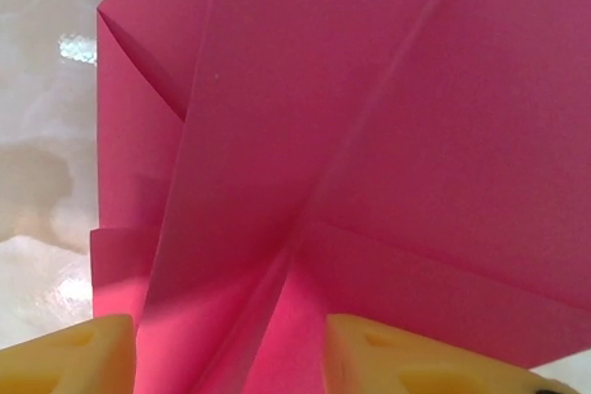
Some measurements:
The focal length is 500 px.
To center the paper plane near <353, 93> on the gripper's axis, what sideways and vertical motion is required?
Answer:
right: 2.4cm / up: 4.0cm
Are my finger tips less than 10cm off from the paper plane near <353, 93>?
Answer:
yes
